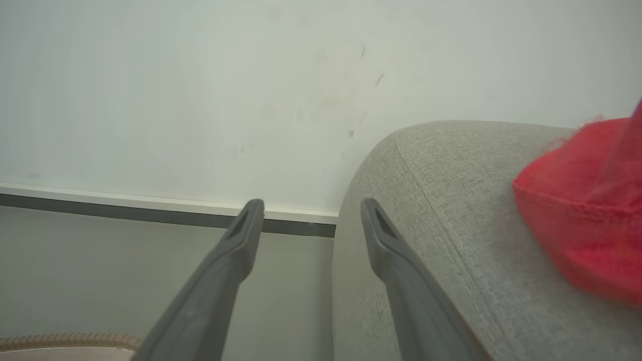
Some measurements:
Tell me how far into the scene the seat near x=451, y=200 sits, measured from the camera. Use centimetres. 15.0
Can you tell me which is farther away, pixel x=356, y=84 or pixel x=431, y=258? pixel x=356, y=84
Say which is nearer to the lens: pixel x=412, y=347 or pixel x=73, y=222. pixel x=412, y=347
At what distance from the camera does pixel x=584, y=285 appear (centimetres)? 8.1
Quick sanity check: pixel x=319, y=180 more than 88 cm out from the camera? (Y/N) N
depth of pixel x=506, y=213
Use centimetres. 12.8
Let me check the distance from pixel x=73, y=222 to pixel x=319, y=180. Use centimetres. 54.5
